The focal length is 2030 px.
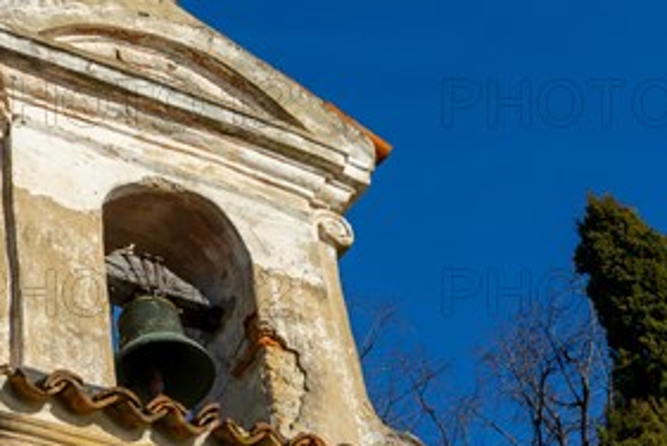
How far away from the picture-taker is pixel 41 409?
291 inches

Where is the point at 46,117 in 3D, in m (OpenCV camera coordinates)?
(-1.34, -0.49, 9.40)

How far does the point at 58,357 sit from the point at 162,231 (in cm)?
158

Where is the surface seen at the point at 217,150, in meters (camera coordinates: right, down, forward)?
(-0.57, -0.35, 9.87)

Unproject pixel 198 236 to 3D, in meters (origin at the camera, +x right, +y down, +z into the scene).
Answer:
(-0.66, 0.06, 9.85)

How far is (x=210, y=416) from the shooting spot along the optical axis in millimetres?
7723

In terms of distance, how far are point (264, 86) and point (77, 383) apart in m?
3.23

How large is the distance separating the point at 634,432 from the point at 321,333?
4.01 m

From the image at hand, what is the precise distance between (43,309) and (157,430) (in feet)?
3.89

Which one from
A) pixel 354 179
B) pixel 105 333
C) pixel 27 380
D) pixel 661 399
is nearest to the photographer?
pixel 27 380

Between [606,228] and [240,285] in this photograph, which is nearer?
[240,285]

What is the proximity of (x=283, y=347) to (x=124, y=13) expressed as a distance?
201cm

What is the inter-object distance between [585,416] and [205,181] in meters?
8.00

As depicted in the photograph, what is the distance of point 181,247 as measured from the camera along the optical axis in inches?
391

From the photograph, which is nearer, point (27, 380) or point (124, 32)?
point (27, 380)

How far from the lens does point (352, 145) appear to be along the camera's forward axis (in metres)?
10.5

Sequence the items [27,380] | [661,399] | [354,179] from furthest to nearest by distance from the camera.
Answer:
[661,399], [354,179], [27,380]

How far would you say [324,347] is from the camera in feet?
31.0

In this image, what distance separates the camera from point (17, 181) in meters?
9.03

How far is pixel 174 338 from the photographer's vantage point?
8.98 m

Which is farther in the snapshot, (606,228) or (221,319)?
(606,228)

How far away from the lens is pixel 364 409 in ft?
30.7

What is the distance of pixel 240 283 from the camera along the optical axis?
9.60 meters
